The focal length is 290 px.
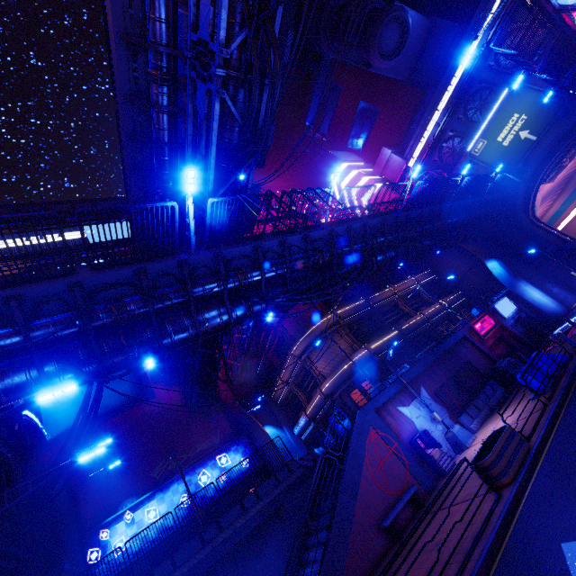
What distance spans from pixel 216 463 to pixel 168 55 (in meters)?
26.5

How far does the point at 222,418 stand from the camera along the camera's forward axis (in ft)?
88.3

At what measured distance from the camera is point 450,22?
40.9 meters

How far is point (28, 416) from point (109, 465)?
8937mm

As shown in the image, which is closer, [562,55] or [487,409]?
[487,409]

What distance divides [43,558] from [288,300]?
16.9m

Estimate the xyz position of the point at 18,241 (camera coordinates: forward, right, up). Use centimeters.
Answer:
(3378, -3162, 544)

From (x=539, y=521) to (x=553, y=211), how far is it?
68914 millimetres

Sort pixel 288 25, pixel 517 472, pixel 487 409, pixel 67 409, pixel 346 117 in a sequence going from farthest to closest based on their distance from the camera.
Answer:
1. pixel 346 117
2. pixel 67 409
3. pixel 487 409
4. pixel 288 25
5. pixel 517 472

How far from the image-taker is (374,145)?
53250mm

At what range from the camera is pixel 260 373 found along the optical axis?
37.2 meters

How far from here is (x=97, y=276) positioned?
9555mm

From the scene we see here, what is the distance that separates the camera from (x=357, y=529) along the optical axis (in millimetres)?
11898

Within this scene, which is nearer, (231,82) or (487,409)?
(231,82)

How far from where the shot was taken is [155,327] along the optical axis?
428 inches

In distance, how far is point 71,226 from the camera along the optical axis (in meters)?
38.8

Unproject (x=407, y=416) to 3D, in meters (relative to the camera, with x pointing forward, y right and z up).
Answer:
(16.62, 6.88, -7.40)

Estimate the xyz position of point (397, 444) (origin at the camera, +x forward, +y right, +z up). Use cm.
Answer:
(1496, 568, -811)

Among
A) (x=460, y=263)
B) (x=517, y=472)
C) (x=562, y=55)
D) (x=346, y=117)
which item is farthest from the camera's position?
(x=346, y=117)

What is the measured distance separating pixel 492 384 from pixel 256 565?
17911 millimetres

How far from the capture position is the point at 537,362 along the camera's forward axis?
44.4 feet

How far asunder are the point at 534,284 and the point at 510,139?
15.7 metres

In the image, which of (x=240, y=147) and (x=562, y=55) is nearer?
(x=240, y=147)
